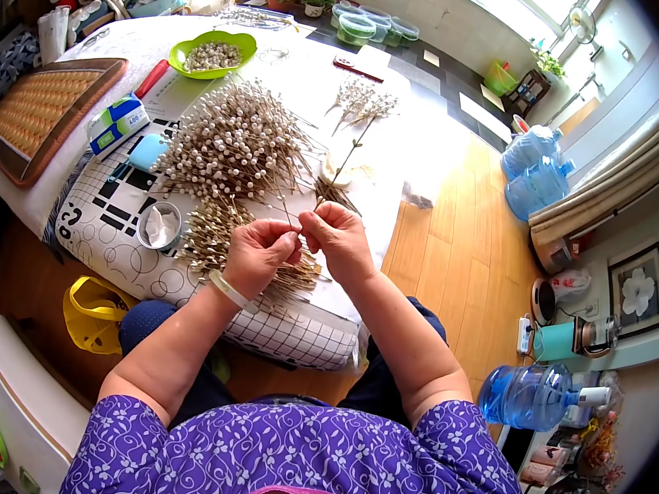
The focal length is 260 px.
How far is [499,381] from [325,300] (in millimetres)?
917

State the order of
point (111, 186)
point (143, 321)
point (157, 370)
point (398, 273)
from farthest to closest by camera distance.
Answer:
point (398, 273)
point (111, 186)
point (143, 321)
point (157, 370)

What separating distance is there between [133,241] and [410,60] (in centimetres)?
212.7

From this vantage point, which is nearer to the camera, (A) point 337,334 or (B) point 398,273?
(A) point 337,334

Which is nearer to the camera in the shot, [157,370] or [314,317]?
[157,370]

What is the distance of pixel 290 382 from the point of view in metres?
0.726

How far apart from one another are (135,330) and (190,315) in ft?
0.364

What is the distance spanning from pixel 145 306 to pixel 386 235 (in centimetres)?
44.2

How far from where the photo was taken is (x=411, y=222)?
1.008m

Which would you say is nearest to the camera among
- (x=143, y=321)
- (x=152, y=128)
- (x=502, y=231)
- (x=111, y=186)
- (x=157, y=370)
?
(x=157, y=370)

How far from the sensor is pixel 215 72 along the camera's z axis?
1.647 ft

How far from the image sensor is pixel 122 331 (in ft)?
0.875

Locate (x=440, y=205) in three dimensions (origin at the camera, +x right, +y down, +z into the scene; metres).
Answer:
(0.497, -0.182, 1.079)

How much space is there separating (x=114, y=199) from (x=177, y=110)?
0.249 meters

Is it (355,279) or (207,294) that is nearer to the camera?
(207,294)

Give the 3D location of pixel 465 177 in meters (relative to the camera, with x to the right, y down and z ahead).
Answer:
(0.728, -0.361, 1.218)

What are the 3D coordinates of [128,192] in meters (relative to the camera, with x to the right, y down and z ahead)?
(-0.386, -0.107, 0.384)

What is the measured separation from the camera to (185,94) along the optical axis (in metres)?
0.477

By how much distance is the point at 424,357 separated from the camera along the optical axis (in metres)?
0.302

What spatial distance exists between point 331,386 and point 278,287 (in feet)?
1.690

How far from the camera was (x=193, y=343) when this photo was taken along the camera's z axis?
258mm

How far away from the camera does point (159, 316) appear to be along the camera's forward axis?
0.984ft

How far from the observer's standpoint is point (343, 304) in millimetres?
435
